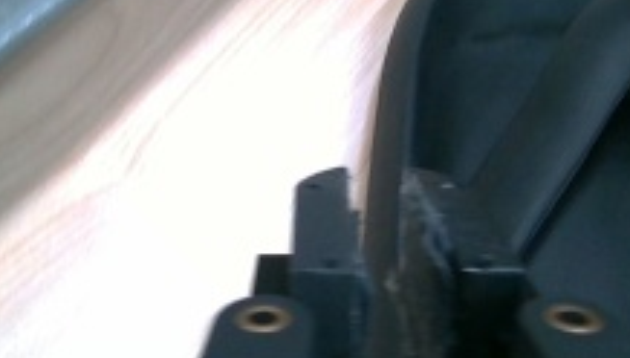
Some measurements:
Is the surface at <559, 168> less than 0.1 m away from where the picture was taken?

no

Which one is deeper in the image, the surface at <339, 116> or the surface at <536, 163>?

The surface at <339, 116>.

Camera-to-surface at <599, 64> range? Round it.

Estimated at 0.17 m.

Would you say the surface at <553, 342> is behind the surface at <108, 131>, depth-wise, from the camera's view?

no

